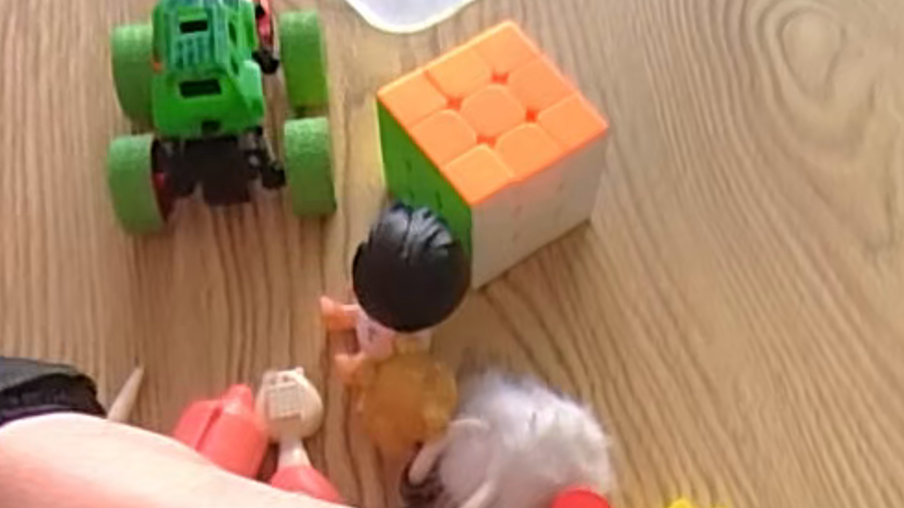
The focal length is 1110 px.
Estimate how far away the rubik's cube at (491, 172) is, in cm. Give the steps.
Edge pixels: (390, 199), (572, 82)
Physical size ≈ 7.6 cm
Size in pixels = √((572 − 390)² + (199 − 82)²) = 216 px
Depth = focal length × physical size / size in pixels = 1110 × 7.6 / 216 = 39.1 cm
